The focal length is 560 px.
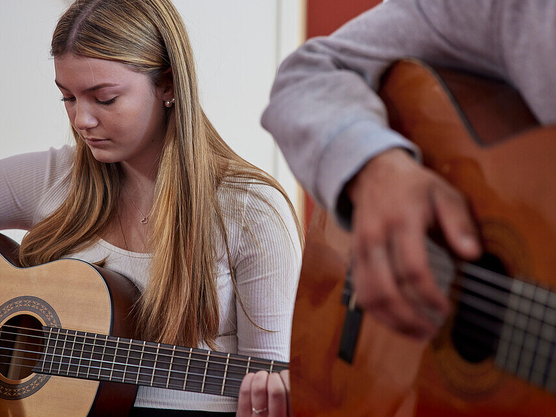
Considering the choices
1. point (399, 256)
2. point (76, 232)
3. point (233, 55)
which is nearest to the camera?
point (399, 256)

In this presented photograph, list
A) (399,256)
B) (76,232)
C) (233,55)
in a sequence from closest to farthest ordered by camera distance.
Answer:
1. (399,256)
2. (76,232)
3. (233,55)

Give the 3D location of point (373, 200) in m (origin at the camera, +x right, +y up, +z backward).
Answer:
(0.08, 0.01, -0.48)

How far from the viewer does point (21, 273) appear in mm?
1130

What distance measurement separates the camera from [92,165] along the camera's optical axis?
4.21 feet

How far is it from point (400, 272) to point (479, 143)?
0.14 meters

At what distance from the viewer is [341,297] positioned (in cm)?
61

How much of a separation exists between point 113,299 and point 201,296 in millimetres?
170

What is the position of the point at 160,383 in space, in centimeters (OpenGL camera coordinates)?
(-21, -31, -98)

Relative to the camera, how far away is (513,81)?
58 cm

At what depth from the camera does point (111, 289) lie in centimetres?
106

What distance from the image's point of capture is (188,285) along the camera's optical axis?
1.09 meters

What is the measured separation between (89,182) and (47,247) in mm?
178

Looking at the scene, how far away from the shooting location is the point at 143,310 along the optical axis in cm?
109

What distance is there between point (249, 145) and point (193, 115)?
94 centimetres

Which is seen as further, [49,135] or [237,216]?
[49,135]

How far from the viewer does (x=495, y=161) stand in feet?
1.58

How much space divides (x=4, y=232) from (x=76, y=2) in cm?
135

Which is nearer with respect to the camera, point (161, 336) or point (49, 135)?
point (161, 336)

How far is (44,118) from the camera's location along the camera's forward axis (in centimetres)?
224

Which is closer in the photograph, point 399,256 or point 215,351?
point 399,256

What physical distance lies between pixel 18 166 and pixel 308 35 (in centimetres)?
122

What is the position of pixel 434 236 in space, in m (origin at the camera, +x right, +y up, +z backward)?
(0.14, -0.02, -0.50)
